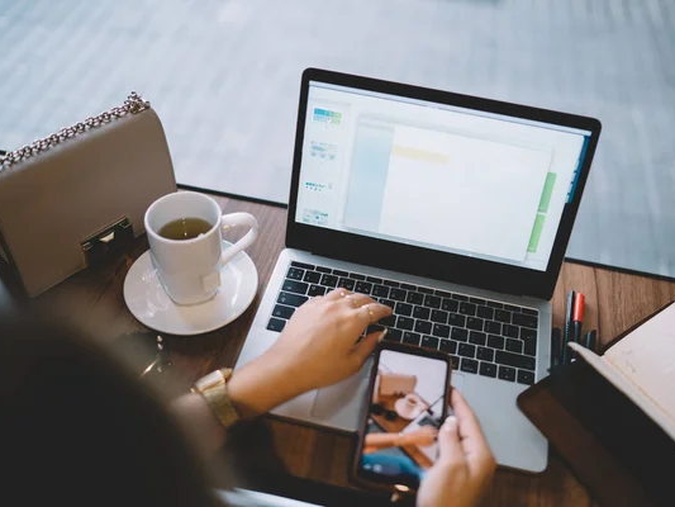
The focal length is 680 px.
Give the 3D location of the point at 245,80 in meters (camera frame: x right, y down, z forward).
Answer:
(-0.28, -0.52, 2.06)

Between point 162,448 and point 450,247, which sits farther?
point 450,247

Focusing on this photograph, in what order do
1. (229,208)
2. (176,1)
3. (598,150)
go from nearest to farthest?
(229,208)
(598,150)
(176,1)

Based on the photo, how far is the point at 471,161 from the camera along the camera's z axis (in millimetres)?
883

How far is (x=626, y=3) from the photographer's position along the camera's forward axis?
2606mm

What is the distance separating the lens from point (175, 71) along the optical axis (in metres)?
2.05

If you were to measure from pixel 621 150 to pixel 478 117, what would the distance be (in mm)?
1248

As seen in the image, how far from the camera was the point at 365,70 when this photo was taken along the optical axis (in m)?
2.17

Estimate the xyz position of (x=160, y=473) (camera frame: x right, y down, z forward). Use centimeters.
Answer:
(-10, 13, 40)

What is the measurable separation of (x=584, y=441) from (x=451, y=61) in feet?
5.50

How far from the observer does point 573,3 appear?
101 inches

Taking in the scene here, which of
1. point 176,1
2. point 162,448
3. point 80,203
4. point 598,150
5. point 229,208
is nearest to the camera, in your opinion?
point 162,448

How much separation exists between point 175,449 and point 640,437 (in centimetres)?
56

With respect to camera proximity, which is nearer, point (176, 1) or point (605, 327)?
point (605, 327)

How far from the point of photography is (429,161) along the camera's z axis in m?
0.89

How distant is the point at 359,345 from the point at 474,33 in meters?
1.81

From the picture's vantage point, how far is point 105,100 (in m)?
1.94

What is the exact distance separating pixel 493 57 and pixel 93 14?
4.40ft

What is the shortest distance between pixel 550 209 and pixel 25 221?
0.66 metres

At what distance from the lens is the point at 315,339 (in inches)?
33.0

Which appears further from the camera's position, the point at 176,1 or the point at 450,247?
the point at 176,1

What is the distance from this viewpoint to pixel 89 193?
0.91 meters

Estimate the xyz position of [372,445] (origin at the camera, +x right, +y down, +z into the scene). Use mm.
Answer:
(40, 214, 760)
